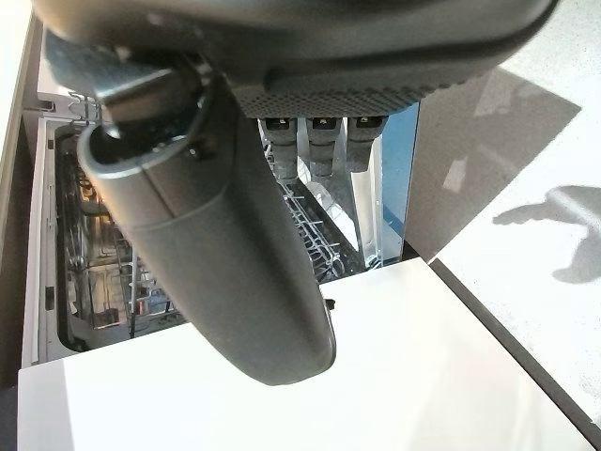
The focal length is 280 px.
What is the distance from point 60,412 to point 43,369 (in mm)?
46

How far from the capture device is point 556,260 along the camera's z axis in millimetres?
491

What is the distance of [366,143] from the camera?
5.84 inches

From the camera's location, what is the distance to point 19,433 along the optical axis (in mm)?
235

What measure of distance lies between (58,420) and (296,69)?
355 mm

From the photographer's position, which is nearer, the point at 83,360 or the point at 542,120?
the point at 83,360

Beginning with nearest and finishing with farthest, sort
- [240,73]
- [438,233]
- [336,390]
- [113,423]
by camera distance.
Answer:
[240,73] < [113,423] < [336,390] < [438,233]

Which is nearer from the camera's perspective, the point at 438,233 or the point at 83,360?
the point at 83,360

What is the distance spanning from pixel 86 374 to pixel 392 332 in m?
0.44

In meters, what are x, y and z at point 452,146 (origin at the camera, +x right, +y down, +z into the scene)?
(0.336, -0.195, 0.625)

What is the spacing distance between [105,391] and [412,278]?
0.55 m

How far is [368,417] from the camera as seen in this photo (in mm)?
394

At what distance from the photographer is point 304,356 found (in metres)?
0.09

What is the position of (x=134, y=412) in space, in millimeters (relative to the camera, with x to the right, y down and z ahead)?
(-166, 179, 293)

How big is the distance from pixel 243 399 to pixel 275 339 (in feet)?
1.04

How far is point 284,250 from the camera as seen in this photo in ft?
0.24

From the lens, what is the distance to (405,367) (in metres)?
0.47

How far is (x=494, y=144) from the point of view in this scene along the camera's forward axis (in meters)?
0.55

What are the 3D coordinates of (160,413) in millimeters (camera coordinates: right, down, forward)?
(-144, 186, 301)

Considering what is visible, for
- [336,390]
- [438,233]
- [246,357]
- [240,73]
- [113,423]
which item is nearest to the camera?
[240,73]

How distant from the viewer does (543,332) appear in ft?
1.71

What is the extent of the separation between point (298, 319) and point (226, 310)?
22 mm

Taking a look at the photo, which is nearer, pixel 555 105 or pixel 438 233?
pixel 555 105
